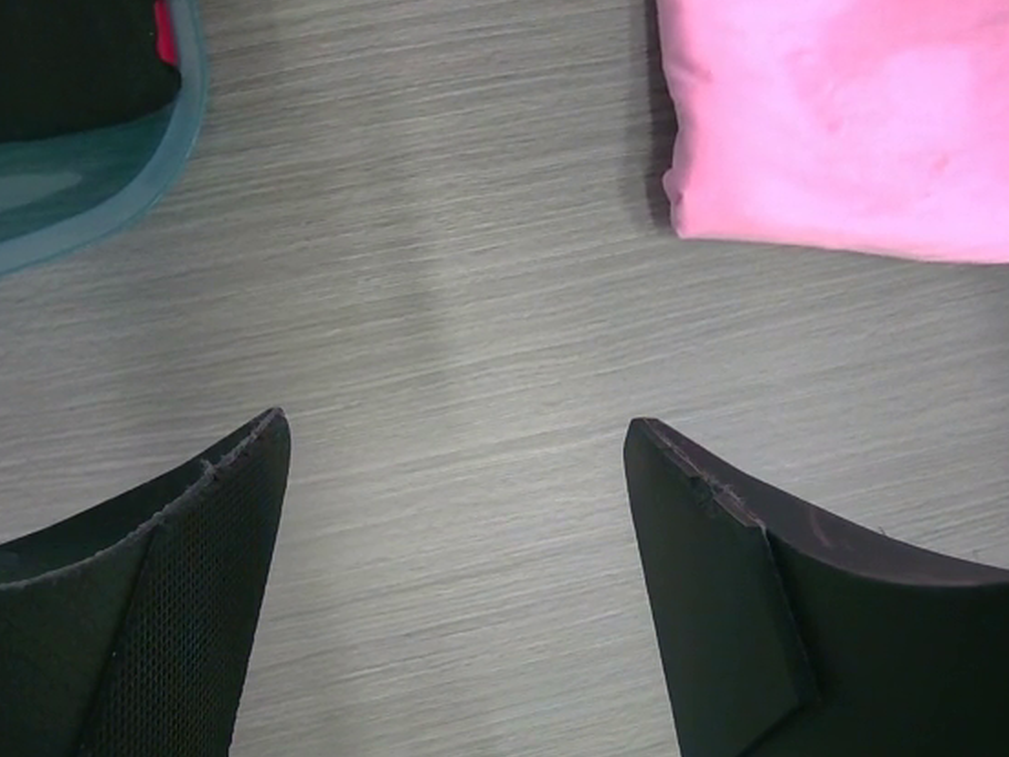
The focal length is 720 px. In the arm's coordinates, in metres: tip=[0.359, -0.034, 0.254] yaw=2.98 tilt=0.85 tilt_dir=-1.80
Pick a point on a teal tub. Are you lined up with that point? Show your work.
Teal tub: at (59, 200)
Spot straight below the gripper: (435, 361)
Offset right in the picture ≈ -0.189 m
Offset up in the picture ≈ 0.084 m
Picture right, in the arm's axes = (cos(yaw), sin(yaw)) = (cos(2.98), sin(2.98)) = (-0.987, 0.161)
Picture up, in the arm's axes = (-sin(yaw), cos(yaw)) = (-0.161, -0.987)
Move = offset right × picture right + offset up × picture up = -0.189 × (-0.987, 0.161) + 0.084 × (-0.161, -0.987) = (0.173, -0.113) m
Goal = tip + move = (0.359, -0.034) + (0.173, -0.113) = (0.532, -0.147) m
Distance to move = √(0.173² + (-0.113)²) = 0.207 m
Lined up (within 0.02 m)? 0.207 ≥ 0.02, so no
